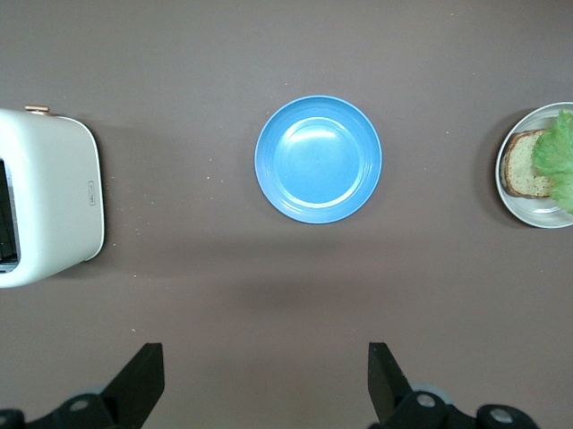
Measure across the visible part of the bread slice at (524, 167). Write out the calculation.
Real span ~ 10.5 cm
Edge pixels: (518, 133), (530, 197)
Span in the image = sqrt((530 - 518)**2 + (197 - 133)**2) = 65 px
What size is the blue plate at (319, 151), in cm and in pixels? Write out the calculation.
Real span ~ 20.0 cm
Edge pixels: (318, 96), (318, 222)
Span in the image = 222 - 96 = 126 px
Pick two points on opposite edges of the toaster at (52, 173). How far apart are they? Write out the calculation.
Real span ~ 22.3 cm
Edge pixels: (52, 114), (52, 273)
Span in the image = 273 - 114 = 159 px
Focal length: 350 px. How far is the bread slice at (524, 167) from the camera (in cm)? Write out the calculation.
Distance = focal length * real span / span in the image = 350 * 10.5 / 65 = 56.5 cm
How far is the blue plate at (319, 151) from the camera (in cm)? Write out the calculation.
Distance = focal length * real span / span in the image = 350 * 20.0 / 126 = 55.6 cm
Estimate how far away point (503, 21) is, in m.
0.534
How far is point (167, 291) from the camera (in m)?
0.605
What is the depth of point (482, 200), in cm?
58.0
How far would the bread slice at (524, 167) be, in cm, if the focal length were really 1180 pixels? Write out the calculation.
Distance = focal length * real span / span in the image = 1180 * 10.5 / 65 = 190.6 cm
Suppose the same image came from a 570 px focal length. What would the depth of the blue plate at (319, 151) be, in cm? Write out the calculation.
Distance = focal length * real span / span in the image = 570 * 20.0 / 126 = 90.5 cm
